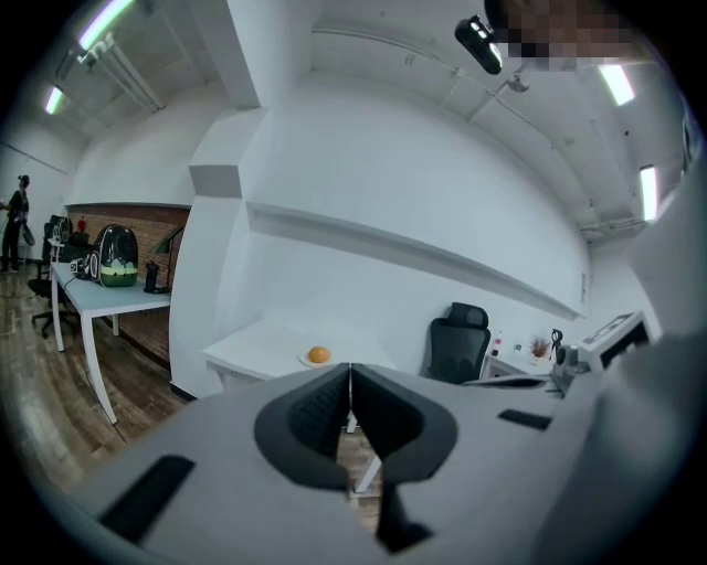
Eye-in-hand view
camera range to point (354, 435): 0.99 metres.
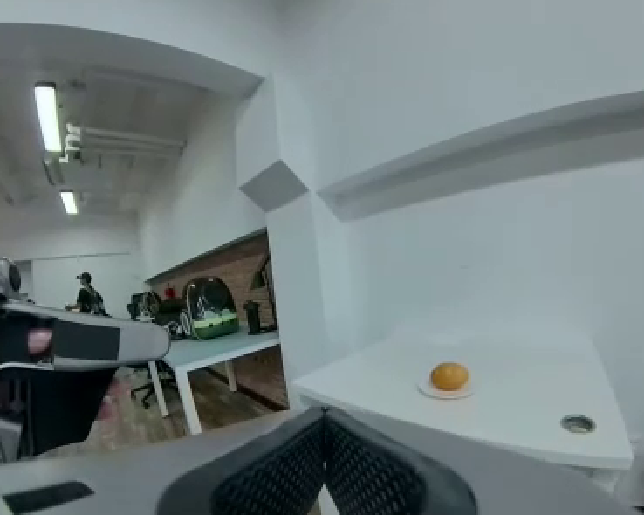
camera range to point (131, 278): 4.94 metres.
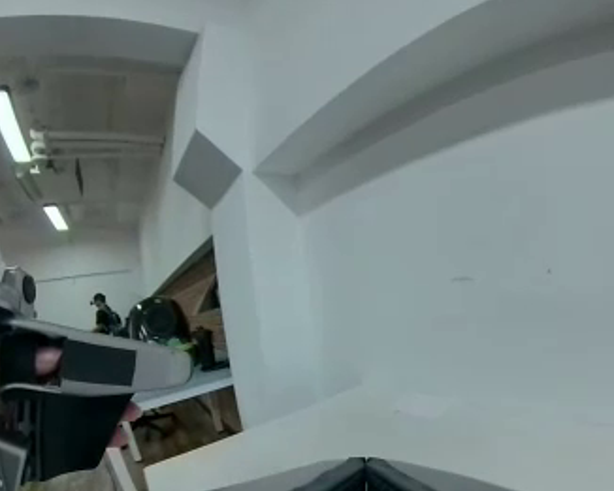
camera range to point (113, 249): 5.28 metres.
